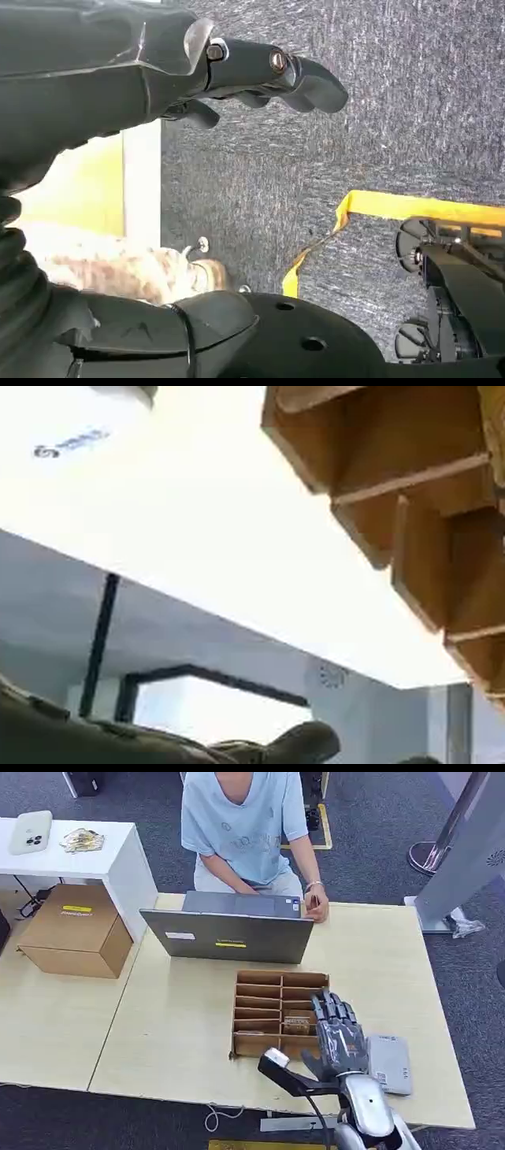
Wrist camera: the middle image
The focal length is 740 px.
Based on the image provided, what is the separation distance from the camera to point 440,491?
7.47 inches

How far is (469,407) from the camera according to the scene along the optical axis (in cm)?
15.4

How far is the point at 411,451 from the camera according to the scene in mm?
160

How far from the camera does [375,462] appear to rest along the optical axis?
0.17 metres

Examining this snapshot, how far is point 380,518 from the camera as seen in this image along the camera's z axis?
0.596 ft
